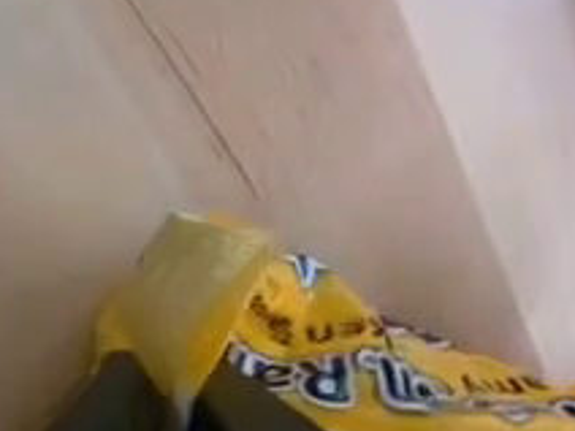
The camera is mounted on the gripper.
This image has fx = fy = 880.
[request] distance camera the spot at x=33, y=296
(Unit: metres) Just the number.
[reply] 0.122
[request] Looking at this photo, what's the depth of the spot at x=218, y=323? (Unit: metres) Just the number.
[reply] 0.105
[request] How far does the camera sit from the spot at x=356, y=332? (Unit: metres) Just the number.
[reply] 0.133
